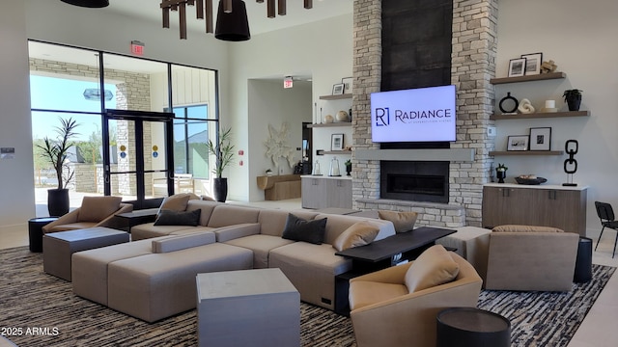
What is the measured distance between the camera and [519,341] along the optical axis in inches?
128

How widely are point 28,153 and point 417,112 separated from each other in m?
7.13

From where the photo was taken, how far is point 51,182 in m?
8.37

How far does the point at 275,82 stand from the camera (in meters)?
12.1

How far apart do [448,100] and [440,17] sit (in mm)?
1517

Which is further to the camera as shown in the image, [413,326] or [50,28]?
[50,28]

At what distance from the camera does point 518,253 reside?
14.0 feet

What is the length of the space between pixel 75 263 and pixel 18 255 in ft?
7.66

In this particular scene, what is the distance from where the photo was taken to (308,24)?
10.1 m

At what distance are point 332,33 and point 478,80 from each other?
3741 millimetres

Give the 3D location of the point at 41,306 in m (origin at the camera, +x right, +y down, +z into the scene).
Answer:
(-2.44, 1.21, 3.95)

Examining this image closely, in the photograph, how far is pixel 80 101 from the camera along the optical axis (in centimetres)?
874

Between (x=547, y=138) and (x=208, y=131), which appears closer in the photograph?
(x=547, y=138)

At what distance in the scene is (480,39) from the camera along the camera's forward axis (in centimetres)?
709

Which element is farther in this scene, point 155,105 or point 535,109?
point 155,105

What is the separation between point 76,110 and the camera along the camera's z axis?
8672 mm

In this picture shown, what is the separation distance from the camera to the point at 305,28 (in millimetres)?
10141

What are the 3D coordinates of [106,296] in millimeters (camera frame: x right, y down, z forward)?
(-1805, 1098, 3877)

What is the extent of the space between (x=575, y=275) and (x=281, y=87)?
916cm

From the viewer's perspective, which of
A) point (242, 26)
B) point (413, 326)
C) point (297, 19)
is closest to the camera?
point (413, 326)

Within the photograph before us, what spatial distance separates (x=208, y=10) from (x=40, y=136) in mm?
5430

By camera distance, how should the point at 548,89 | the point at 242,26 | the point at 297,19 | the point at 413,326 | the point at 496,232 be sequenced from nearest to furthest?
the point at 413,326 < the point at 496,232 < the point at 242,26 < the point at 548,89 < the point at 297,19

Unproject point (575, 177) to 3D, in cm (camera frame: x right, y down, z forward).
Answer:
(419, 7, 684)
